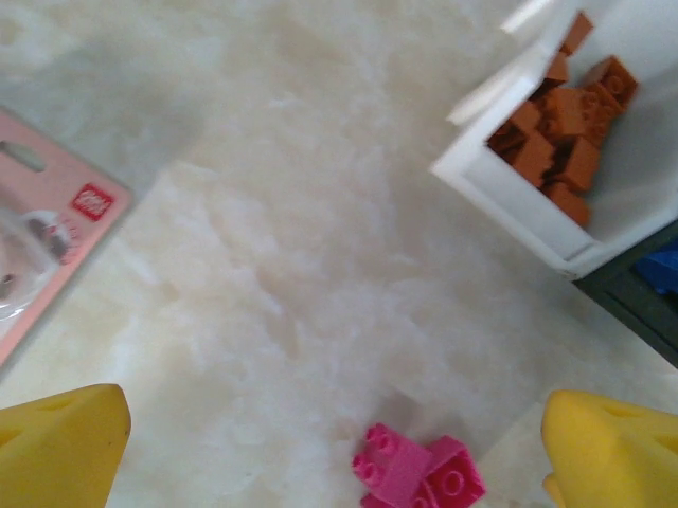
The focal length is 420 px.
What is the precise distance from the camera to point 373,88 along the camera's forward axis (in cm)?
26.3

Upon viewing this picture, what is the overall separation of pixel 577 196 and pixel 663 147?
2.08 inches

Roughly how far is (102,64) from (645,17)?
335 millimetres

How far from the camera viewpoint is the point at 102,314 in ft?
0.658

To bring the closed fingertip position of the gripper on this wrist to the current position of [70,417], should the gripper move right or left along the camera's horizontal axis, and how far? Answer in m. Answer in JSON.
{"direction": "left", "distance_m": 0.049}

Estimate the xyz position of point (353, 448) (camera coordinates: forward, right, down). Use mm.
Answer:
(235, 12, 108)

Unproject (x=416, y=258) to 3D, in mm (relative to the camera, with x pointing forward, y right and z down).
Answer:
(261, 53, 1)

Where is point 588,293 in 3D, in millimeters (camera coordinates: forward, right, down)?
(270, 168, 24)

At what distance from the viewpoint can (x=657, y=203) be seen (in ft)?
0.763

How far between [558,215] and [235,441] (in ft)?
0.726

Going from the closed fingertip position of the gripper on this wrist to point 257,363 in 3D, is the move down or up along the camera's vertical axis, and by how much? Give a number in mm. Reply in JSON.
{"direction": "down", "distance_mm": 22}

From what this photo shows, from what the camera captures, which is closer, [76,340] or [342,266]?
[76,340]

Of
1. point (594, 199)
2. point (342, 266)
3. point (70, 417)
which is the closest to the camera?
point (70, 417)

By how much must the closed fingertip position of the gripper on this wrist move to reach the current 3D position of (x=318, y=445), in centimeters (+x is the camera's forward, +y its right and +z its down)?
(13.5, -0.8, 6.9)

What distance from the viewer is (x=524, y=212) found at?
0.244 meters

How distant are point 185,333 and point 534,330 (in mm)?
227

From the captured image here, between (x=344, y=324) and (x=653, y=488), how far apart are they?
0.597 feet

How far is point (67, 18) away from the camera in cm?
20.8

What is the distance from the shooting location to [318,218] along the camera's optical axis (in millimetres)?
242

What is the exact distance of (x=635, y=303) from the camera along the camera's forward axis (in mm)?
268

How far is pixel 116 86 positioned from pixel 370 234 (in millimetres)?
159

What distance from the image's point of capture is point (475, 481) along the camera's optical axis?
0.763ft

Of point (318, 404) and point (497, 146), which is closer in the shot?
point (318, 404)

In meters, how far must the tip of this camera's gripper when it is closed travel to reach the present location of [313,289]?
0.144

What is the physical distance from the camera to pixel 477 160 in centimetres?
23.1

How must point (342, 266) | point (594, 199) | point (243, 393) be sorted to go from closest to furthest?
point (243, 393)
point (342, 266)
point (594, 199)

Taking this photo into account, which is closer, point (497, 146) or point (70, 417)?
point (70, 417)
